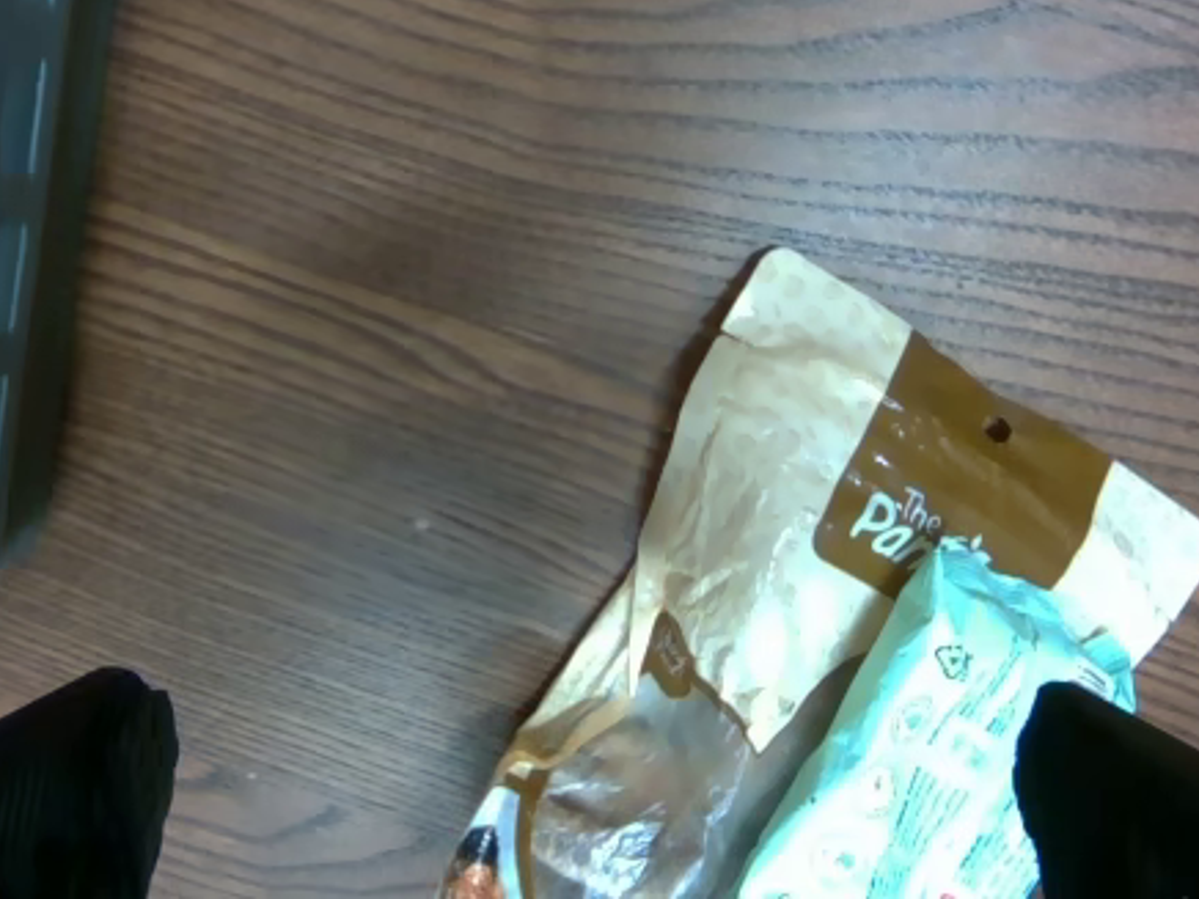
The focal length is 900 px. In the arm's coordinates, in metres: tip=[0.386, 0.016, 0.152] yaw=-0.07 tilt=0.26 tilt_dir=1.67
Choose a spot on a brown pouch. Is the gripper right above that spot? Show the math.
Brown pouch: at (851, 454)
Going straight down, the gripper lands at: (605, 416)
Error right in the image ≈ 0.062 m
Error up in the image ≈ -0.003 m
Image right, in the arm's axes = (cos(yaw), sin(yaw)) = (cos(-0.07), sin(-0.07)) = (0.998, -0.070)
Image up, in the arm's axes = (-sin(yaw), cos(yaw)) = (0.070, 0.998)
Move = error right × image right + error up × image up = 0.062 × (0.998, -0.070) + (-0.003) × (0.070, 0.998) = (0.062, -0.007) m
New position = tip + move = (0.386, 0.016) + (0.062, -0.007) = (0.448, 0.009) m
Distance to move = √(0.062² + (-0.007)²) = 0.062 m
Lined up (within 0.02 m)? 0.062 ≥ 0.02, so no
